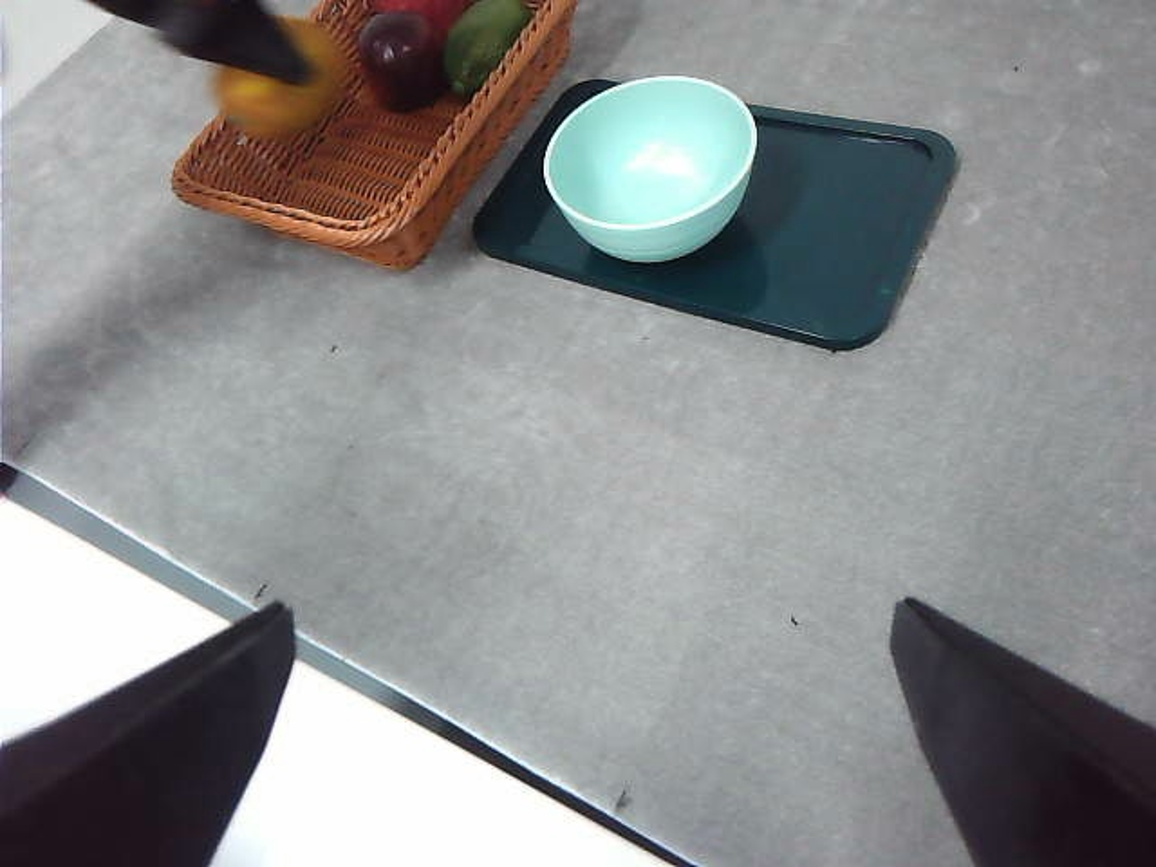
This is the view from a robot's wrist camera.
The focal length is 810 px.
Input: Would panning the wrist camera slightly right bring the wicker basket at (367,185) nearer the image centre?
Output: No.
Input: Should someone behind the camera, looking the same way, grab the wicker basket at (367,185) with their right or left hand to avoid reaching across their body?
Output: Left.
